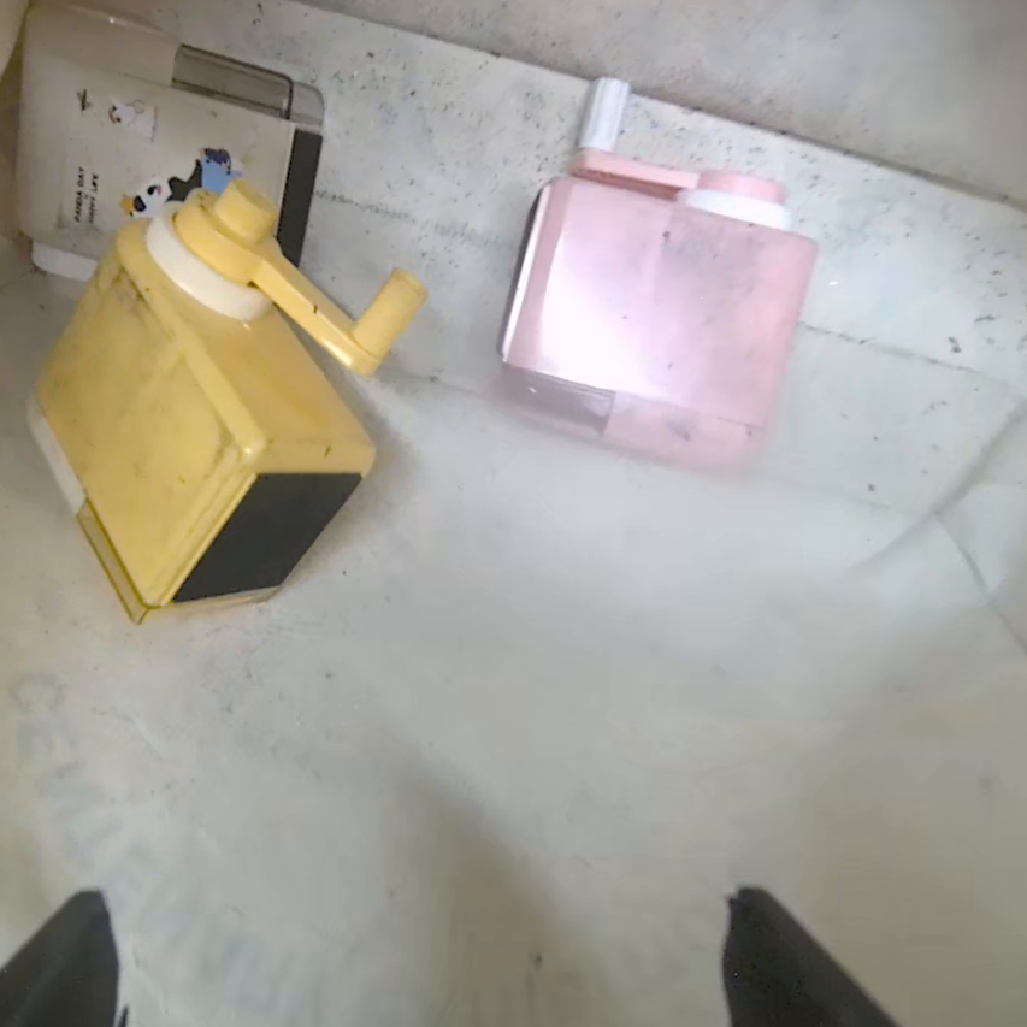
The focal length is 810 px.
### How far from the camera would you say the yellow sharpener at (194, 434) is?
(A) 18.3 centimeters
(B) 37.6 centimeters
A

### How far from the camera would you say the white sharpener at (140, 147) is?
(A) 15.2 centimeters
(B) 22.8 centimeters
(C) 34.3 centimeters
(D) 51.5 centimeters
B

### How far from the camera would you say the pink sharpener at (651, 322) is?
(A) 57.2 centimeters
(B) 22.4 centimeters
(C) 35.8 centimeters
B

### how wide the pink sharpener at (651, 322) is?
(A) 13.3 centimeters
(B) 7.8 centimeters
B

